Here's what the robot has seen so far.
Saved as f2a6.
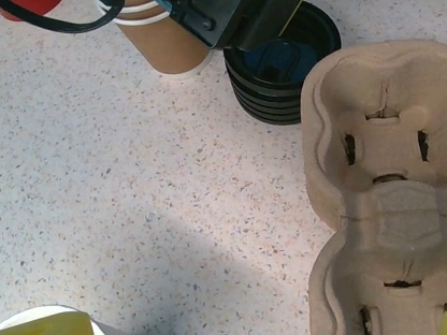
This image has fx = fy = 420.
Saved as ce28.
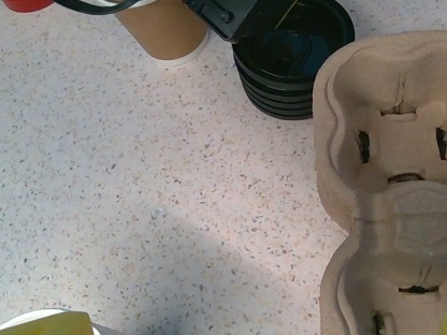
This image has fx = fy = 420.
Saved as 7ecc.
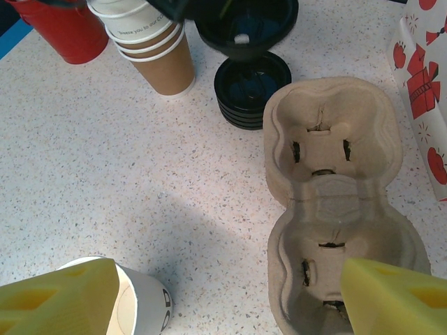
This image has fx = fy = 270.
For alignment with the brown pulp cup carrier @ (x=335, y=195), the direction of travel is right.
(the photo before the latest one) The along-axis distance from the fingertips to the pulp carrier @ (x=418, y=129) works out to 7.0 in.
